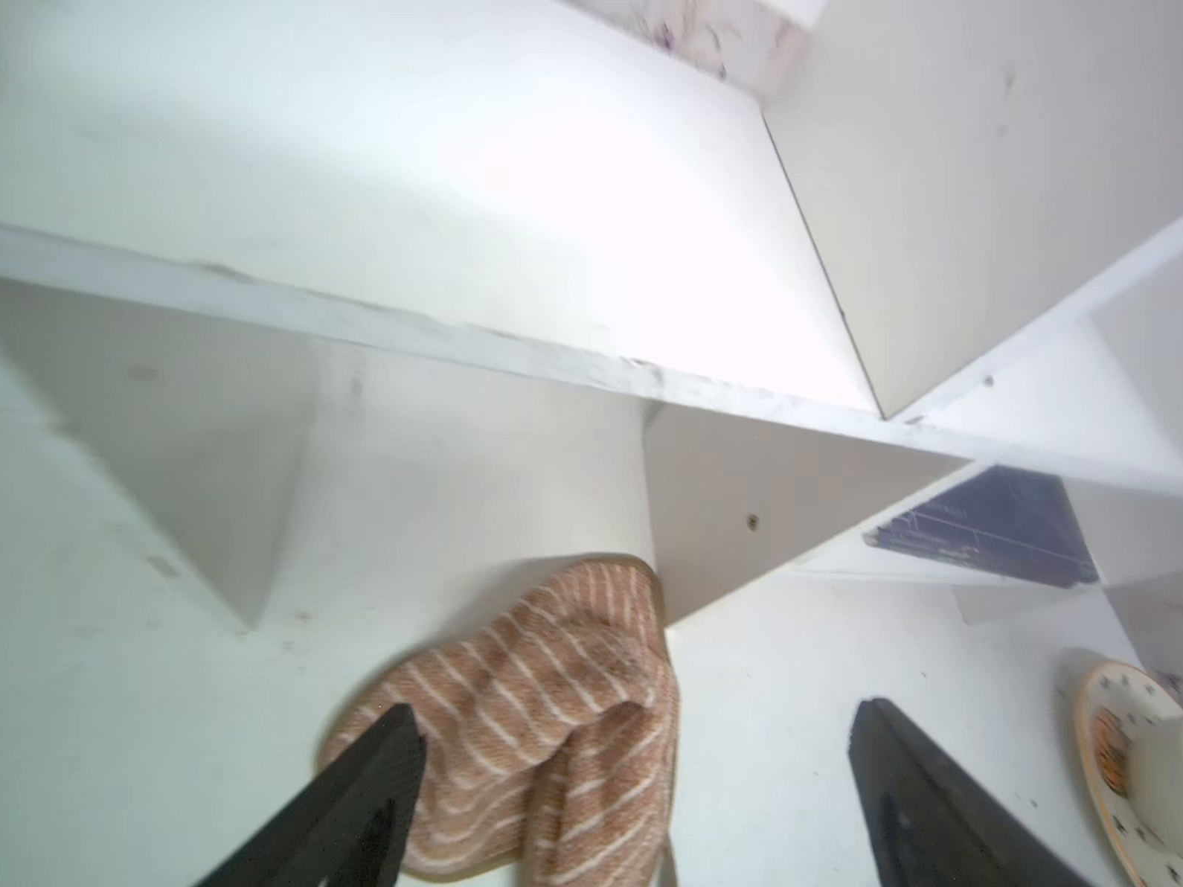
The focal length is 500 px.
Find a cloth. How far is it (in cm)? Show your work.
Position in the image: (554, 734)
Opposite edges: (335, 724), (678, 724)
Span in pixels = 678 − 335 = 343 px
Real span ≈ 17.5 cm
Distance from the camera = focal length × real span / span in pixels = 500 × 17.5 / 343 = 25.5 cm
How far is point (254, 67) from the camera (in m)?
0.107
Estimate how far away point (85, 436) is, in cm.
11.8
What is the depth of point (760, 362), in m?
0.129
